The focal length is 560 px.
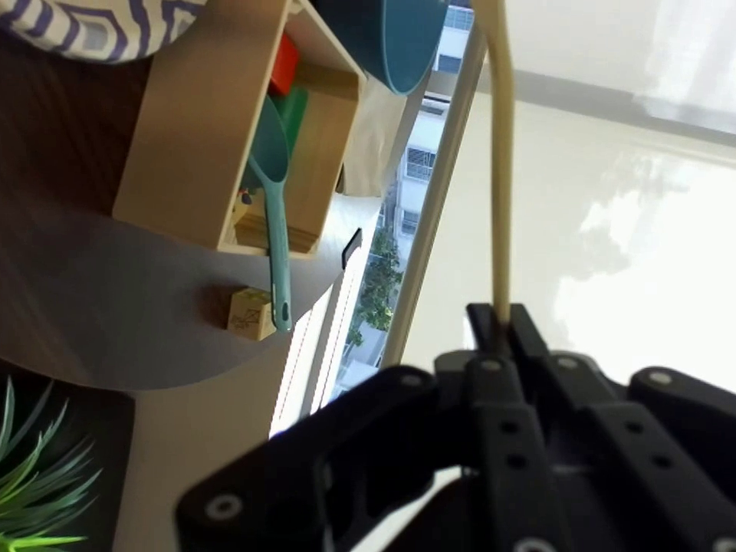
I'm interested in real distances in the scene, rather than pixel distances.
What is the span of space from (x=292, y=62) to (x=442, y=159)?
0.79 meters

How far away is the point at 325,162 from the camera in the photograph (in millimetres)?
395

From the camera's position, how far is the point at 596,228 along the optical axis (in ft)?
3.47

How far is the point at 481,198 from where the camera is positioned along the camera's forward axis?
1101mm

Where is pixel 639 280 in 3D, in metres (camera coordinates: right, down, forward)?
(0.515, 0.009, 1.049)

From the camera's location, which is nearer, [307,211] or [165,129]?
[165,129]

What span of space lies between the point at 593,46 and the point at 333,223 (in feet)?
2.41

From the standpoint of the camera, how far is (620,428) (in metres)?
0.10

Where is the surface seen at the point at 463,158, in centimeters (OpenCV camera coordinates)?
(18.9, -23.3, 110.5)

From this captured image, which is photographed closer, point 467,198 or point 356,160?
point 356,160

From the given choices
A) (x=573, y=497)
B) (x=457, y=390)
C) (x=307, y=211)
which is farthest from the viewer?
(x=307, y=211)

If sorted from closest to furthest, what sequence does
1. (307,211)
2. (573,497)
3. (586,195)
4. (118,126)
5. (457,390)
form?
(573,497), (457,390), (118,126), (307,211), (586,195)

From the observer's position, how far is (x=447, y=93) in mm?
1142

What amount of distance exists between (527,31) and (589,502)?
44.49 inches

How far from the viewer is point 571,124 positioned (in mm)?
1054

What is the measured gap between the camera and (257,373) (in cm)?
66.4

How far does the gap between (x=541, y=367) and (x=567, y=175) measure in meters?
1.02

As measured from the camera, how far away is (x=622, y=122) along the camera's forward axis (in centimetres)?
103.0

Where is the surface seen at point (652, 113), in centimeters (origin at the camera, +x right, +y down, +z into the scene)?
(52.2, -30.0, 101.5)

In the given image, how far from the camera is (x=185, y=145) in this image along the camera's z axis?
0.907 ft

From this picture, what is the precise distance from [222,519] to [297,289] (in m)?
0.47

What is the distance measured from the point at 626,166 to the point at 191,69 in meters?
0.95

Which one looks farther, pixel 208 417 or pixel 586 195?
pixel 586 195
